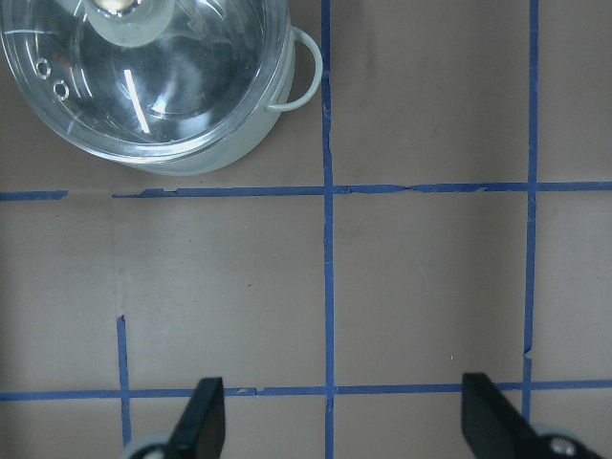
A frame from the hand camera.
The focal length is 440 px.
Operator: What's the along-axis gap between the gripper tips and the lid at x=141, y=81?
Robot: About 28.1 centimeters along the axis.
Operator: how much to move the arm left or right and up or down so it lines up with the lid at x=141, y=81
Robot: 17.3 centimeters to the left and 17.5 centimeters up should do it.
